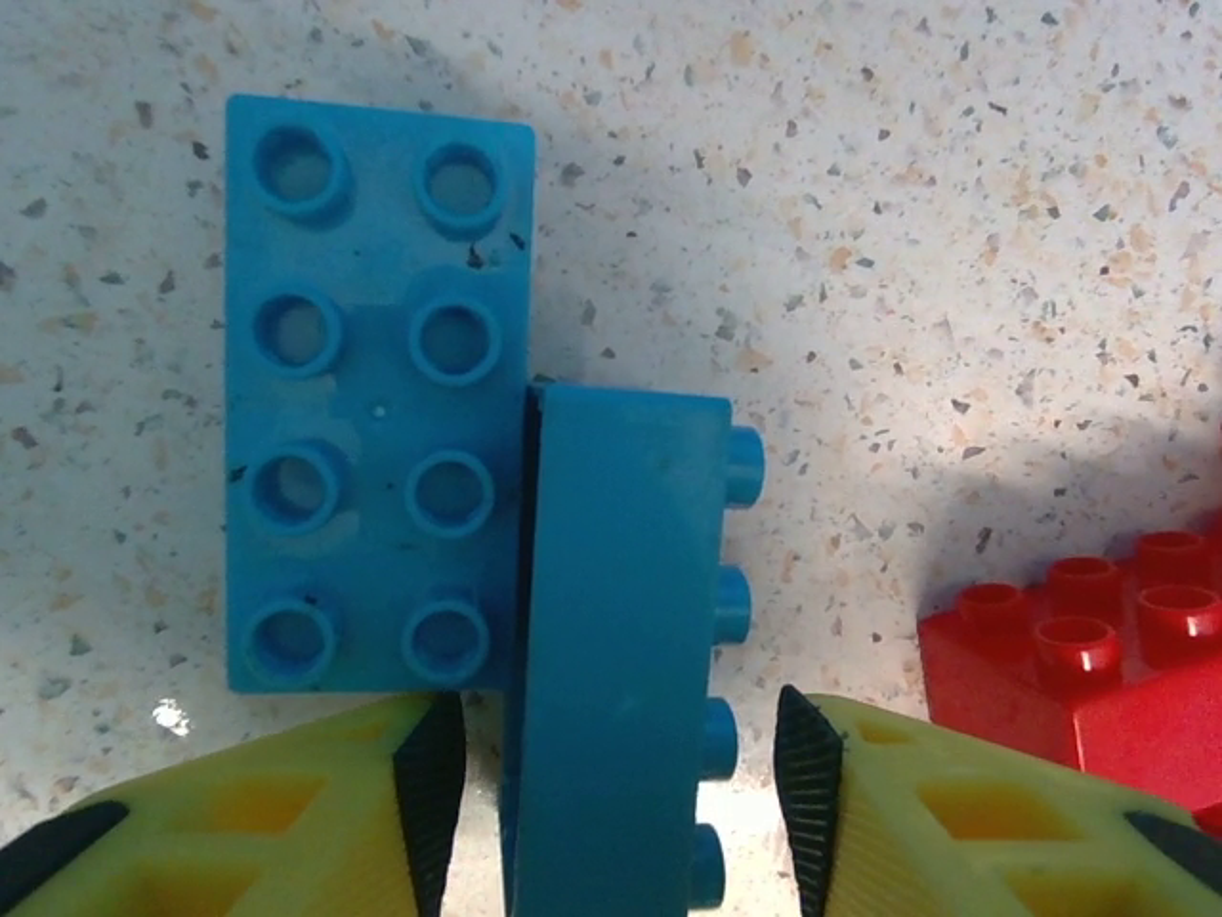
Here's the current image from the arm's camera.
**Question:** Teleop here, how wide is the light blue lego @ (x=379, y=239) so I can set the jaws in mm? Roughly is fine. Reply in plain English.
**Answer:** For the light blue lego @ (x=379, y=239), the width is 31 millimetres.

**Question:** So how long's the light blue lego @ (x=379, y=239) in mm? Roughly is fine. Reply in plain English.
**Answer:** Along its longest axis, the light blue lego @ (x=379, y=239) measures 62 millimetres.

